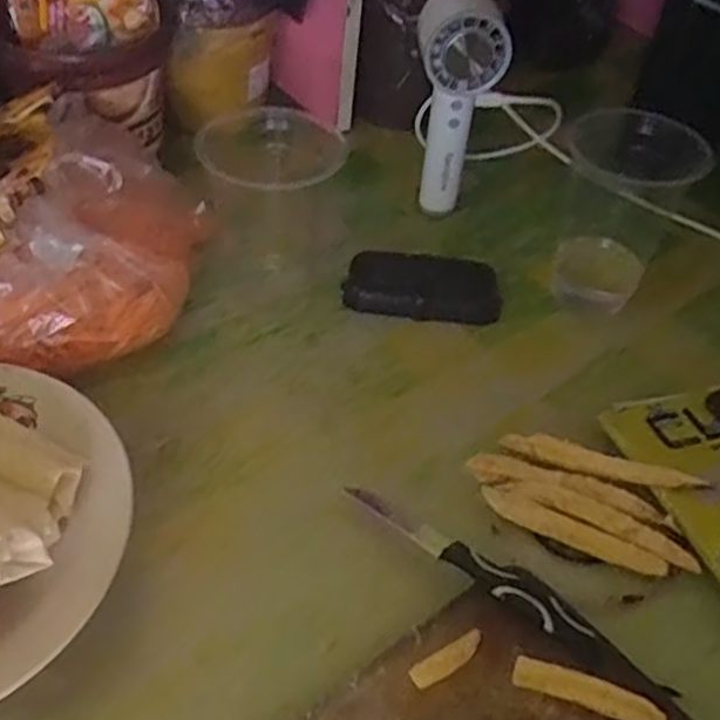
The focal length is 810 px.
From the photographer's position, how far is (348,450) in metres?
0.460

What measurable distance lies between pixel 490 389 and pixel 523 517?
101 mm

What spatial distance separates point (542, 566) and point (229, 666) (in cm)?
16.7

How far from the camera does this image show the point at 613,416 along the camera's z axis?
485 millimetres

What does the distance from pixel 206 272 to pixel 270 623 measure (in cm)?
26.4

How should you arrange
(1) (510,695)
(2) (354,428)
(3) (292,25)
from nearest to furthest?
(1) (510,695) < (2) (354,428) < (3) (292,25)

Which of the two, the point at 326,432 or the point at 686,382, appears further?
the point at 686,382

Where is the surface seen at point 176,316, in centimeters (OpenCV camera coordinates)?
(-11.9, -2.8, 52.0)

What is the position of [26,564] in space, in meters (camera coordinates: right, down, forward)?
(-0.149, 0.091, 0.357)

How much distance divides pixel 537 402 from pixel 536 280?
10.3cm

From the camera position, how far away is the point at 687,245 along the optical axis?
674 millimetres

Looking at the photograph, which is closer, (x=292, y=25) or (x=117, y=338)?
(x=117, y=338)

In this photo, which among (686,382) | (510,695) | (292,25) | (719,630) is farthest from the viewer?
(292,25)

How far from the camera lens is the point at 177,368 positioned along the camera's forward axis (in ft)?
1.651

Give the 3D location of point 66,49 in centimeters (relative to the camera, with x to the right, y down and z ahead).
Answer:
(-19.9, -21.0, 54.4)

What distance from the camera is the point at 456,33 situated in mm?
537

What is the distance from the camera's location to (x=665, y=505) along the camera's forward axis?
44.3 cm

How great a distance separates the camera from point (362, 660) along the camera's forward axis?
0.372 meters

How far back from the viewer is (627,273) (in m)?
0.592

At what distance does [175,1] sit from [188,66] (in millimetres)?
48

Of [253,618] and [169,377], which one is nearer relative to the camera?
[253,618]

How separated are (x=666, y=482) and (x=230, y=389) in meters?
0.257

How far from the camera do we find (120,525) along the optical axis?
0.389 metres
